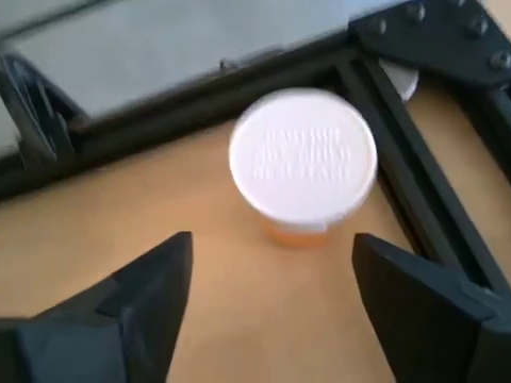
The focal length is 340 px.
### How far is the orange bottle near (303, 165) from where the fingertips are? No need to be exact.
Approx. 3 centimetres.

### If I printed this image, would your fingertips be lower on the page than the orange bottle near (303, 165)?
Yes.

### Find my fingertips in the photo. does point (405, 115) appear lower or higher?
Higher.

